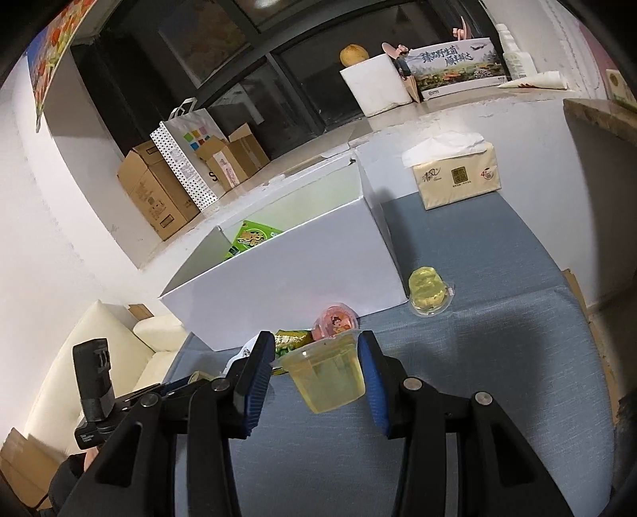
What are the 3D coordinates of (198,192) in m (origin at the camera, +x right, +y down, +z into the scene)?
(-0.442, -0.315, 0.824)

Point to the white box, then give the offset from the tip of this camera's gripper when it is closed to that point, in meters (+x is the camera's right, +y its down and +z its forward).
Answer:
(278,274), offset (-0.034, -0.037, 0.096)

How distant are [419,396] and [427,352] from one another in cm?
13.3

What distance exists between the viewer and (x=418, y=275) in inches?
8.45

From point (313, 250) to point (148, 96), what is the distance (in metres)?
1.488

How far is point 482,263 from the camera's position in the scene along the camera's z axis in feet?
0.701

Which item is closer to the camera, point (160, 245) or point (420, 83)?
point (420, 83)

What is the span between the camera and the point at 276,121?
34.38 inches

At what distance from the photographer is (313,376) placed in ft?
0.390

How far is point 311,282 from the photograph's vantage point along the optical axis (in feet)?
0.747

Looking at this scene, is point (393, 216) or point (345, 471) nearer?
point (345, 471)

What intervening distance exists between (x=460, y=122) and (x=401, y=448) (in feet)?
1.488

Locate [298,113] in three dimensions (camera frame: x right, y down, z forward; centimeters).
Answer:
(-6.2, -65.0, 83.3)

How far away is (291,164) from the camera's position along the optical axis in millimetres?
514

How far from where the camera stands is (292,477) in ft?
0.487

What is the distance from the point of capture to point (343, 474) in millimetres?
136

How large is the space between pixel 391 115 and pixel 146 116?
4.078ft

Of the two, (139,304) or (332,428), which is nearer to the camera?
(332,428)
